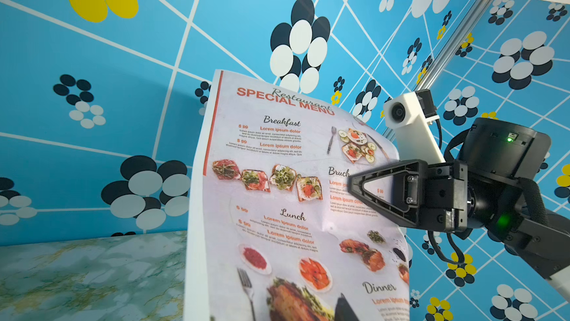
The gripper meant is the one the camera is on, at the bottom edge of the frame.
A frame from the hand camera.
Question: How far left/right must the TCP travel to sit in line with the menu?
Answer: Right by 0.8 centimeters.

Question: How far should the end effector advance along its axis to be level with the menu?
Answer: 6.4 centimeters.

